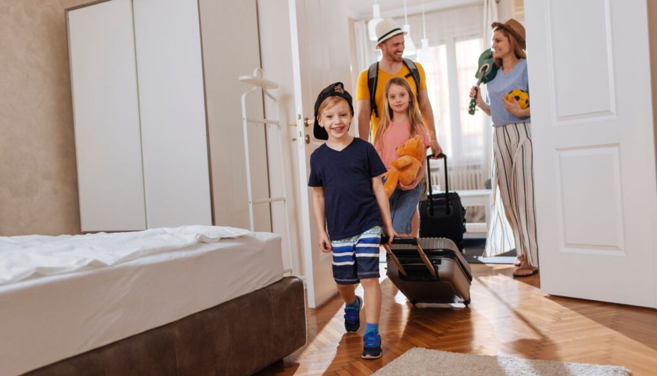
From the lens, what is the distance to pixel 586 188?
8.75 feet

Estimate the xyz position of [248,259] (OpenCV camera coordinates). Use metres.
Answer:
(-0.30, 0.27, 1.91)

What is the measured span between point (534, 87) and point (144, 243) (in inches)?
87.5

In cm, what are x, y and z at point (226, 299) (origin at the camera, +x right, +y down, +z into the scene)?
(-35, 38, 177)

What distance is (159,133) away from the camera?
3582 mm

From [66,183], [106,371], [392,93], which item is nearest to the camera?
[106,371]

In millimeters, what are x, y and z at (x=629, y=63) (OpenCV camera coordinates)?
(1457, -603, 2486)

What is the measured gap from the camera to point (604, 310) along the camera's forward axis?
98.3 inches

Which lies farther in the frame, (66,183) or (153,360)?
(66,183)

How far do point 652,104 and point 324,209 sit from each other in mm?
1632

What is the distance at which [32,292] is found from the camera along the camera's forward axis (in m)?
1.18

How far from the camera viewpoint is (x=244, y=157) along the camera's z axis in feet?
11.7

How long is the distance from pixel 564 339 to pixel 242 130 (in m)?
2.38

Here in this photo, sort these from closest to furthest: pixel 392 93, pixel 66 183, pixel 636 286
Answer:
pixel 636 286 → pixel 392 93 → pixel 66 183

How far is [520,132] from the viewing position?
341 cm

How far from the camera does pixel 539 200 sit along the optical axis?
9.33 feet

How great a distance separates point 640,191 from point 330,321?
64.8 inches

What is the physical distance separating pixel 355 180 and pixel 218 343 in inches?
33.4

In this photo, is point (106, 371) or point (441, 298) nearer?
point (106, 371)

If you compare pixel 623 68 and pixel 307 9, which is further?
pixel 307 9

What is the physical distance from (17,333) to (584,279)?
8.43ft

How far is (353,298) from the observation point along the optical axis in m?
2.39

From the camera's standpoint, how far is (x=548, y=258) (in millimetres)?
2828
